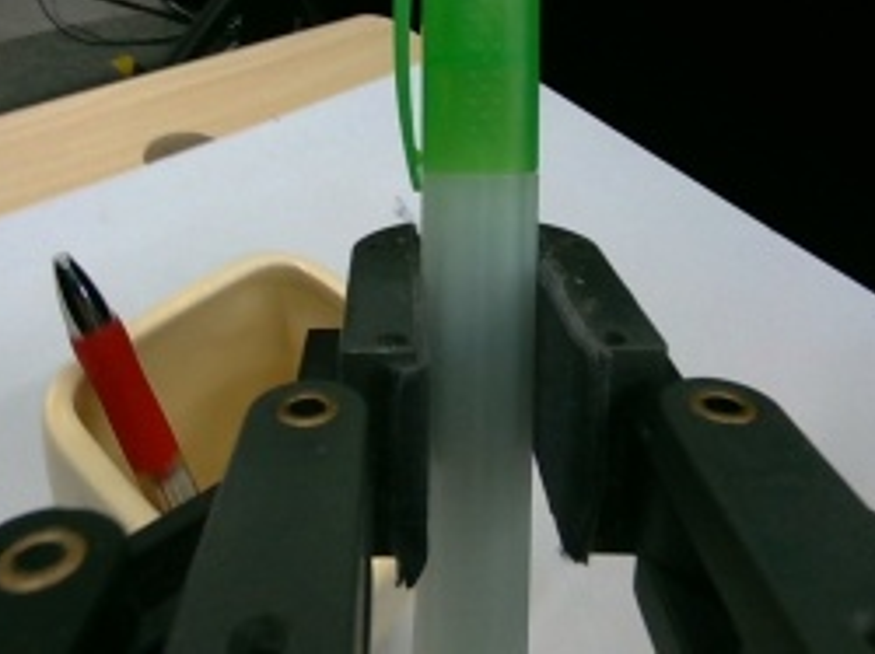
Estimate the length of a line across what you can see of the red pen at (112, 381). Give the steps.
True size ≈ 1.1 cm
Edge pixels: (91, 391), (142, 368)
Size in the image = √((142 − 91)² + (391 − 368)²) = 56 px
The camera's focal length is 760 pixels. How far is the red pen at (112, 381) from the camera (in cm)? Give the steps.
Distance from the camera = focal length × true size / size in the image = 760 × 1.1 / 56 = 14.9 cm
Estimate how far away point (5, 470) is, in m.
0.262
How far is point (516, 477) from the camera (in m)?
0.090
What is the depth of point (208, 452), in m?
0.233
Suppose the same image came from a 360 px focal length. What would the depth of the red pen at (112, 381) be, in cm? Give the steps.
Distance from the camera = focal length × true size / size in the image = 360 × 1.1 / 56 = 7.1 cm
